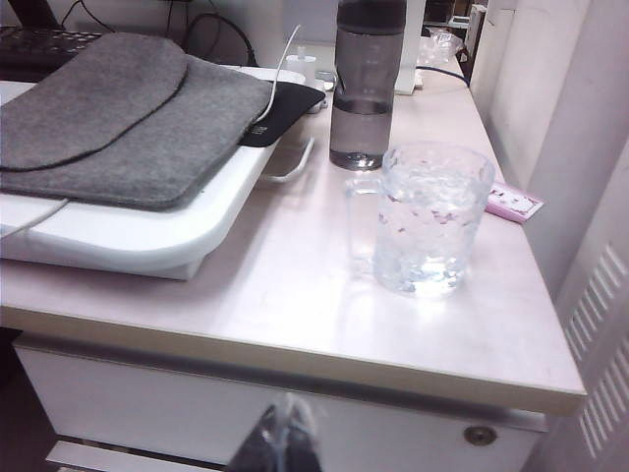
[request] Quick one: lateral offset from the jaws to the grey felt sleeve?
[reply] From here, 7.0 inches left.
[request] you're the gripper. is the plastic mug less than 4 inches from your fingertips? Write 1 for yes and 0 for no.
[reply] 0
[request] What's the straight-line gap from fingertip to the white stand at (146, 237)?
[reply] roughly 9.1 inches
[request] How far does the pink card sit to either side of the jaws?
[reply] Estimate: 7.9 inches right.
[request] am I lined up on the smoky-grey bottle to within 1 inch
Write 1 for yes and 0 for no.
[reply] 0
[request] please estimate depth for the pink card
[reply] Around 17.9 inches.
[request] What's the camera depth reading for the grey felt sleeve?
[reply] Maybe 16.7 inches.
